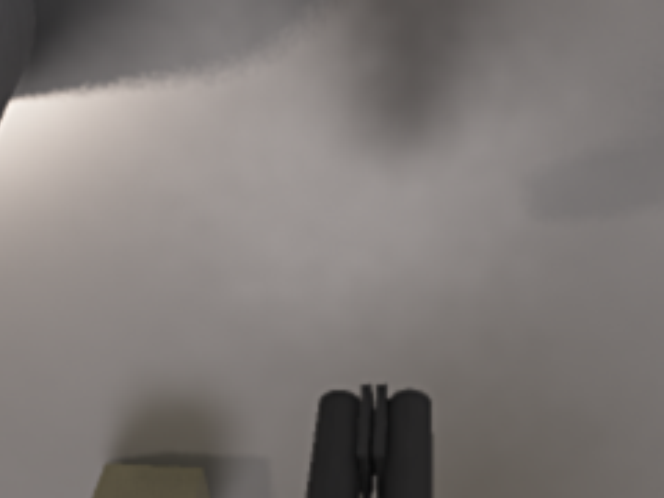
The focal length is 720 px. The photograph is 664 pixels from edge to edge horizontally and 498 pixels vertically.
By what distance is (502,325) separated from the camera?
199 mm

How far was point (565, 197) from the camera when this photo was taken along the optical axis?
17.3 cm

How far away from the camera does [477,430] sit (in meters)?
0.227

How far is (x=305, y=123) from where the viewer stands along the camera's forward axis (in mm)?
169

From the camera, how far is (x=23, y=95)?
0.564 feet
